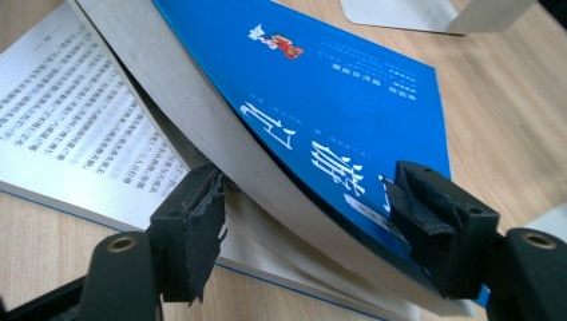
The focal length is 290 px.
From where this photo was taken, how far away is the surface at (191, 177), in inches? approx. 3.3 inches
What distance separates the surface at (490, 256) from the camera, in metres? approx. 0.065 metres
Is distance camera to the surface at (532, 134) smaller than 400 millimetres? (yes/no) yes
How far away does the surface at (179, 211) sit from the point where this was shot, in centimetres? approx. 6.7 centimetres
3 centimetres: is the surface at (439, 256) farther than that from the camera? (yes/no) yes
